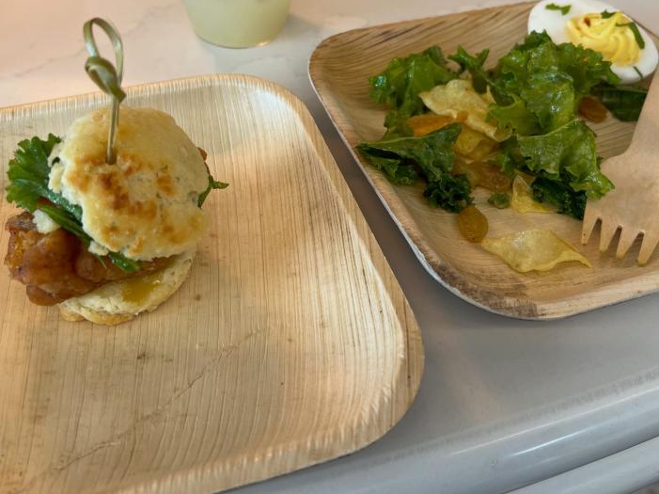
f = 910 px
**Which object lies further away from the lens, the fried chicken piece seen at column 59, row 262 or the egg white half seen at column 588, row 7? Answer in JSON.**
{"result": "egg white half"}

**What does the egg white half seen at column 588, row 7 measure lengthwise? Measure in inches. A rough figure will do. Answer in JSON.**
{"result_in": 3}

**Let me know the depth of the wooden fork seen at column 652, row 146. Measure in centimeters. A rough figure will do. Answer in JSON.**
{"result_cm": 40}

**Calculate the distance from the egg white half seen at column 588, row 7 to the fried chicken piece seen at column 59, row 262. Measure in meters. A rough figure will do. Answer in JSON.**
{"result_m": 0.29}

